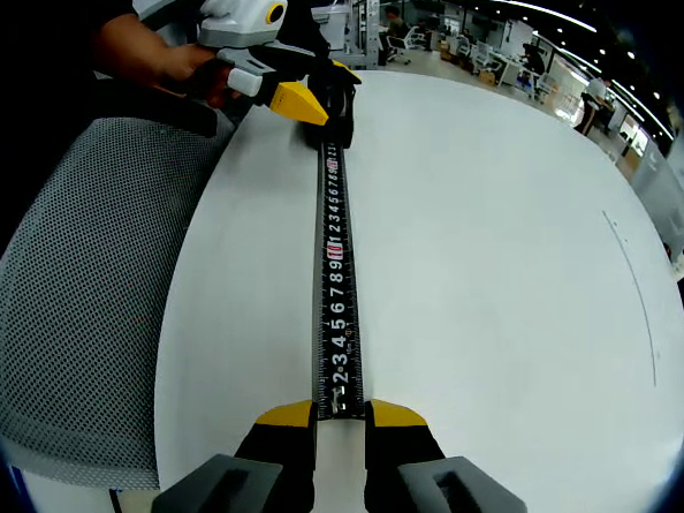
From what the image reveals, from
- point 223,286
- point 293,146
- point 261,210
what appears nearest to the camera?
point 223,286

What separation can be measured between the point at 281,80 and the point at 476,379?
0.257 m

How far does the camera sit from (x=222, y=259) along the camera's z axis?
17.4cm

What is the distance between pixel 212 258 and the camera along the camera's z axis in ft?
0.573

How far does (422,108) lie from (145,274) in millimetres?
398

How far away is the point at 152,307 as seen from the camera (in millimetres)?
168

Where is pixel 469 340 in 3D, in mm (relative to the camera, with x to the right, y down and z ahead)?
(84, 53, 138)

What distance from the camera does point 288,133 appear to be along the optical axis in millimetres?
265

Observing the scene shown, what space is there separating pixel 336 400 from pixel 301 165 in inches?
8.11

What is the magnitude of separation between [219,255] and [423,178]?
19.2 centimetres

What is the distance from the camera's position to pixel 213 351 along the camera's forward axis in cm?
13.7

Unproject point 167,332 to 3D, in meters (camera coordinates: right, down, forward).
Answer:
(-0.132, 0.054, 0.143)

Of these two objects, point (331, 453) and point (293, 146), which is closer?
point (331, 453)

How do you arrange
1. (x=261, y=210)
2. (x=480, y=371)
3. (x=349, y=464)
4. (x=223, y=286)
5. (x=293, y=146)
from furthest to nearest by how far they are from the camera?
1. (x=293, y=146)
2. (x=261, y=210)
3. (x=223, y=286)
4. (x=480, y=371)
5. (x=349, y=464)

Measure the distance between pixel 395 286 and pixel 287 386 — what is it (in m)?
0.094

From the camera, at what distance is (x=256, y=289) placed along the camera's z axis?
0.525 ft

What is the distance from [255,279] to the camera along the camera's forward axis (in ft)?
0.538

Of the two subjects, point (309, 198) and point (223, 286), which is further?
point (309, 198)

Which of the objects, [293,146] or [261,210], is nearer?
[261,210]

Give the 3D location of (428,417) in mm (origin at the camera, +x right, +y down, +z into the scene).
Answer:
(52, 94, 114)

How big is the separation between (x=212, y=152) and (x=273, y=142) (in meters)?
0.090

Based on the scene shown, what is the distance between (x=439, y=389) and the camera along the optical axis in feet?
0.404

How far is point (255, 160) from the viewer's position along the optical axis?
0.239 meters
